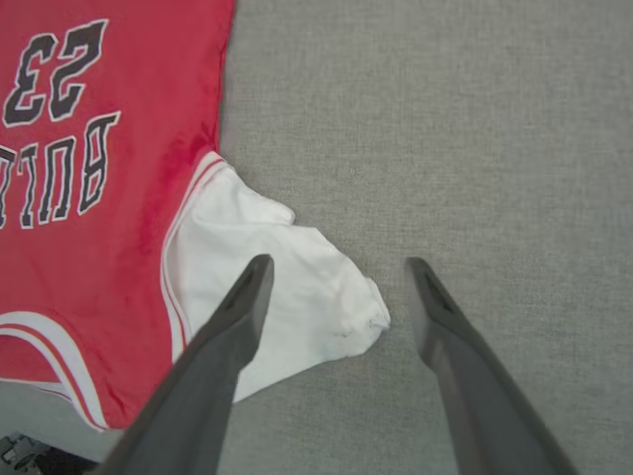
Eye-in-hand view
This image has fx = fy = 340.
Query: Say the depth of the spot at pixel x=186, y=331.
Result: roughly 7.4 inches
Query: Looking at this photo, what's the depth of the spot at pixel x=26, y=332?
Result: roughly 8.6 inches
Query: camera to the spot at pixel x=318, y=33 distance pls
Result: roughly 7.9 inches
